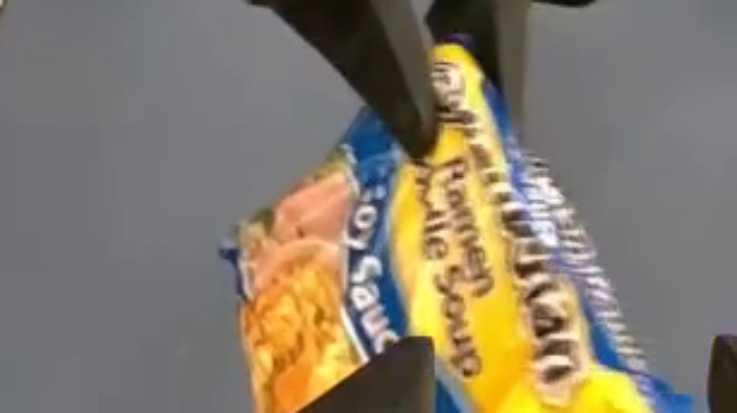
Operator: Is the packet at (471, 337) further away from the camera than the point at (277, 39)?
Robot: no
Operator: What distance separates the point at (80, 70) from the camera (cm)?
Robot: 42.2
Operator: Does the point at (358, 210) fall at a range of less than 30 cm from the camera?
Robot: yes
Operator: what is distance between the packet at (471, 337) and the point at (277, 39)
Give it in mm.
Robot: 270
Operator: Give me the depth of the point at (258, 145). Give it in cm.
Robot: 36.2
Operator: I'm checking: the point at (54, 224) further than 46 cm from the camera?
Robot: no
